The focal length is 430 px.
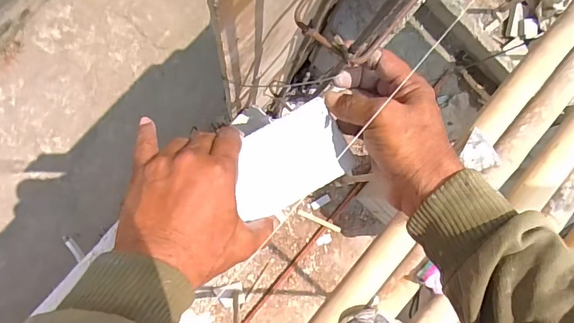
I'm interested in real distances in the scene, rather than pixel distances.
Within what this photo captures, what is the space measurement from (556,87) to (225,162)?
2.410 ft

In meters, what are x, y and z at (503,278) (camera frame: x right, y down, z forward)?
(0.142, 0.076, 0.284)

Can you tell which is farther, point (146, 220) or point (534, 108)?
point (534, 108)

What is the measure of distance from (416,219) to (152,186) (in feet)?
0.653

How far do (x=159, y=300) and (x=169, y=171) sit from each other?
9.3 centimetres

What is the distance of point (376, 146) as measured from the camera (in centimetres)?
34.9

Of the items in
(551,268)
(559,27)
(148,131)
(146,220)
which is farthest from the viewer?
(559,27)

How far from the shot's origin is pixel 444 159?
1.071ft

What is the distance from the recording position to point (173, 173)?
1.039 feet

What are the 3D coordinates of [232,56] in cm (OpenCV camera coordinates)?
(-4.3, -8.3, 34.4)

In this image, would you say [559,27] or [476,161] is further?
[559,27]

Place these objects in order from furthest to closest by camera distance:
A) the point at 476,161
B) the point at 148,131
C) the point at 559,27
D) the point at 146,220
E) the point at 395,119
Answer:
the point at 559,27 > the point at 476,161 > the point at 148,131 > the point at 395,119 > the point at 146,220

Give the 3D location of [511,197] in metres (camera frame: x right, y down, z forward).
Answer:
(0.410, 0.065, 0.795)

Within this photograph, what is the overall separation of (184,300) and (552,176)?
76.0 centimetres

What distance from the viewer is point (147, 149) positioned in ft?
1.189

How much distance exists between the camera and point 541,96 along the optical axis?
0.807 metres

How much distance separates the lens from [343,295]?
74.6 centimetres

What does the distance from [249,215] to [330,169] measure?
0.084 m

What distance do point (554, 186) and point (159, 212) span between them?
2.502 feet

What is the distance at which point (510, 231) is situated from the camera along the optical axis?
279 millimetres

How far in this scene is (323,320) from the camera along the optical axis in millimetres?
740

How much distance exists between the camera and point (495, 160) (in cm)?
76.9
